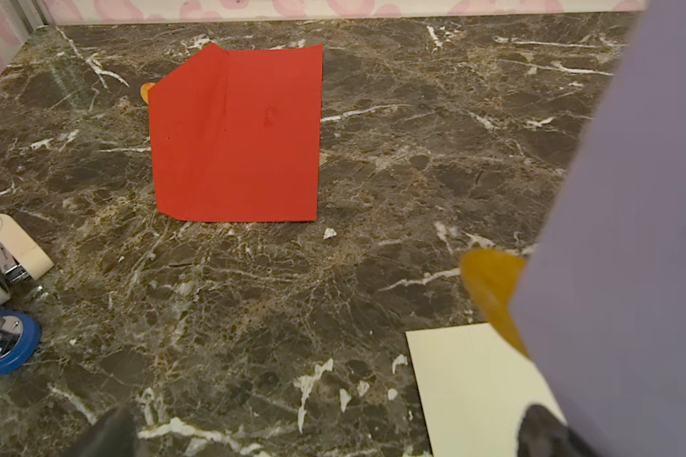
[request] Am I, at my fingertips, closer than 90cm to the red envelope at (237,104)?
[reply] yes
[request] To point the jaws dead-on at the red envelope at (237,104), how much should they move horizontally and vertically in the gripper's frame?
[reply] 8.2cm left and 4.8cm down
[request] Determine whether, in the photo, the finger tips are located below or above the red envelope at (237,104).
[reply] below
